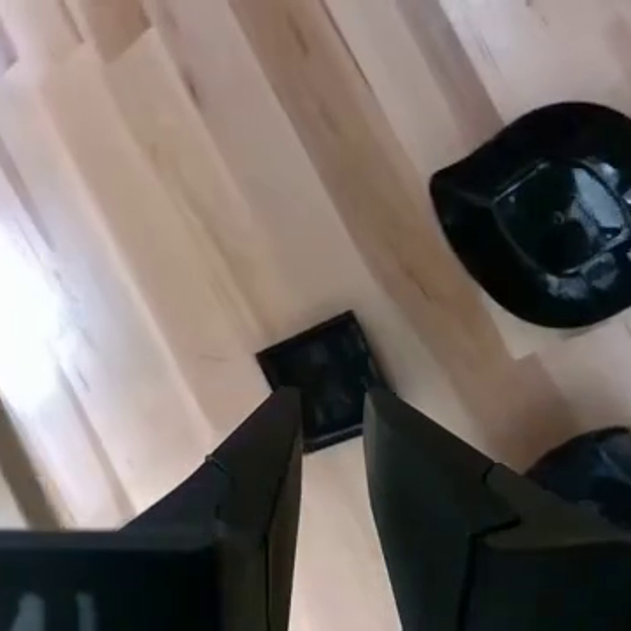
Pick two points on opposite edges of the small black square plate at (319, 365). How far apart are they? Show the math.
Physical size ≈ 6.2 cm
Edge pixels: (304, 332), (353, 437)
Apparent size = sqrt((353 - 304)^2 + (437 - 332)^2) = 116 px
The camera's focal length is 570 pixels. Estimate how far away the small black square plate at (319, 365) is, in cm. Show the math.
Depth = focal length * physical size / apparent size = 570 * 6.2 / 116 = 30.5 cm
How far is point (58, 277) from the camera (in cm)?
37.4
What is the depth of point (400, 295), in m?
0.289
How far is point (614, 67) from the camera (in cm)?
23.5
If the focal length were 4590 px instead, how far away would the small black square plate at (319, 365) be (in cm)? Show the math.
Depth = focal length * physical size / apparent size = 4590 * 6.2 / 116 = 245.3 cm
